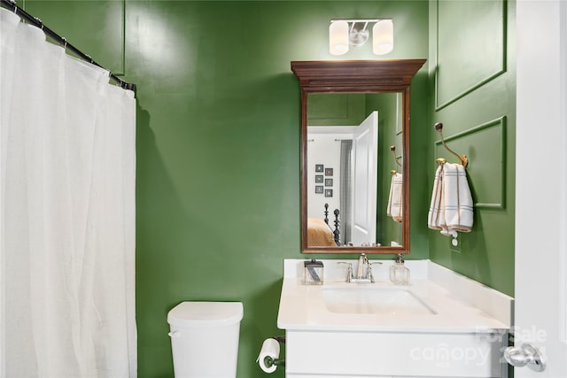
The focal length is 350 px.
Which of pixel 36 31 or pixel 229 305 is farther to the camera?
pixel 229 305

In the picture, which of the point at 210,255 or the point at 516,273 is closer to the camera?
the point at 516,273

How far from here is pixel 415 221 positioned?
1.96 metres

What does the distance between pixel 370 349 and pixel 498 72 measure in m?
1.10

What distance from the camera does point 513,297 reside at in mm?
1212

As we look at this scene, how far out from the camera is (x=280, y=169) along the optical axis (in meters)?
1.98

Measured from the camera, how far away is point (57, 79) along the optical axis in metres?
1.26

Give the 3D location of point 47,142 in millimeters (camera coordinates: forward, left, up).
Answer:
(1212, 806, 157)

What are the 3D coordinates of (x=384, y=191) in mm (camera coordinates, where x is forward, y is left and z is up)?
(1907, -545, -14)

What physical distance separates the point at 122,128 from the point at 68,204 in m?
0.59

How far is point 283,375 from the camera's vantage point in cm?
195

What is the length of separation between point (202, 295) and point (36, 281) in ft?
3.17

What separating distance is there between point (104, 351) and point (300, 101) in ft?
5.13

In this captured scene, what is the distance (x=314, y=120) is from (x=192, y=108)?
0.69 metres

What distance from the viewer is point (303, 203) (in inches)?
76.5

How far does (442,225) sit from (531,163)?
84cm

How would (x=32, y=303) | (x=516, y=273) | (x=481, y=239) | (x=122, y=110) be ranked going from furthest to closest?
(x=122, y=110) → (x=481, y=239) → (x=32, y=303) → (x=516, y=273)

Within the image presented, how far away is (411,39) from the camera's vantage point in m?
1.94

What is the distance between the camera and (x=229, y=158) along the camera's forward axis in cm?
200

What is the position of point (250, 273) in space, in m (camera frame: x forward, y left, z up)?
(1.99, 0.19, -0.47)

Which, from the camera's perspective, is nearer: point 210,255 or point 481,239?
point 481,239

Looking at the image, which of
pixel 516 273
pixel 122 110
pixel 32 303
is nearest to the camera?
pixel 516 273

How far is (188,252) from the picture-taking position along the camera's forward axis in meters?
2.02
